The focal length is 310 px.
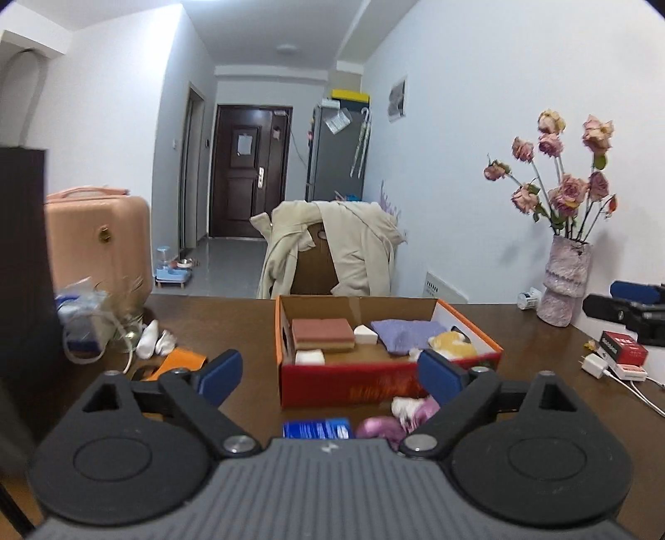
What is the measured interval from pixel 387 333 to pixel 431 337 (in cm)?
8.0

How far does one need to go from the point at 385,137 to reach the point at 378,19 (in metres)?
1.15

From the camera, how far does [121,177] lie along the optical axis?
2185mm

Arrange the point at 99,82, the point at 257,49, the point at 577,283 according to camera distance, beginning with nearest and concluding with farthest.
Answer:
the point at 577,283 → the point at 99,82 → the point at 257,49

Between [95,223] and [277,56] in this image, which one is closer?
[95,223]

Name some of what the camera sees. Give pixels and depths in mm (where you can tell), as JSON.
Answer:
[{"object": "orange-and-red cardboard box", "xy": [374, 384], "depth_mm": 374}, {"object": "white charger plug", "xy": [594, 366]}, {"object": "blue packet", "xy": [318, 428], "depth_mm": 307}, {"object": "brown table", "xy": [249, 324], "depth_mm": 576}, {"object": "reddish-brown sponge block", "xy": [322, 335], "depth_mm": 502}, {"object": "yellow-and-white plush toy", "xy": [453, 345], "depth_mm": 457}]

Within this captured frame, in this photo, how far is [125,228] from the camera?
1.473 feet

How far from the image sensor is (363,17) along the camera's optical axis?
199.7 cm

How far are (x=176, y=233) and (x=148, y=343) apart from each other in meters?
3.16

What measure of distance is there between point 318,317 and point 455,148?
125.4 cm

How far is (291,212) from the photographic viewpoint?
1.18 metres

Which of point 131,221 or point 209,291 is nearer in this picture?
point 131,221

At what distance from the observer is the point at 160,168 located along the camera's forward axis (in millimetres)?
2448

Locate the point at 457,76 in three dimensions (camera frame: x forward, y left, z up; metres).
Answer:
(1.265, -0.655, 1.043)

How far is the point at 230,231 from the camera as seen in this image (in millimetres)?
4615

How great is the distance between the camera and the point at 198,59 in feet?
9.00

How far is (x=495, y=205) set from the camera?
109.9 cm

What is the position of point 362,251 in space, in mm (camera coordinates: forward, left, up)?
(1213, -122, 100)
